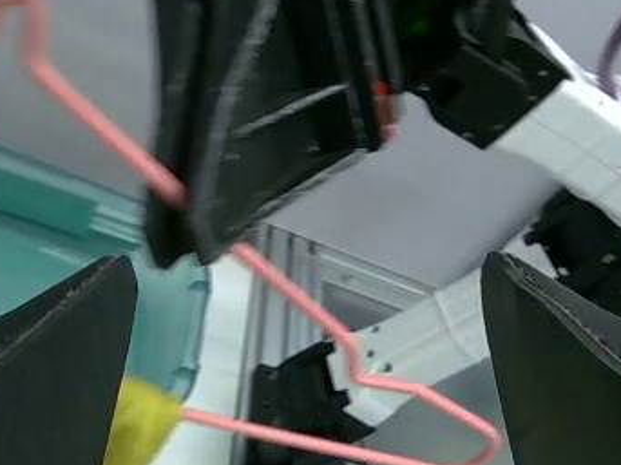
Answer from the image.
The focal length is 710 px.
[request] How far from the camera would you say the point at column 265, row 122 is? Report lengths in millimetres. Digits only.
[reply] 200
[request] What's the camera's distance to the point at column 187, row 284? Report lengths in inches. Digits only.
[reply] 27.3
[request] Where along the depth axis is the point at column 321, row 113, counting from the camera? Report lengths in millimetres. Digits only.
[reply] 223
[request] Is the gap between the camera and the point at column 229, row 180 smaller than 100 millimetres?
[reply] no
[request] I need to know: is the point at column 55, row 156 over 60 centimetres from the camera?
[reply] yes
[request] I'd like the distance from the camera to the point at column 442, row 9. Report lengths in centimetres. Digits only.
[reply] 30.1
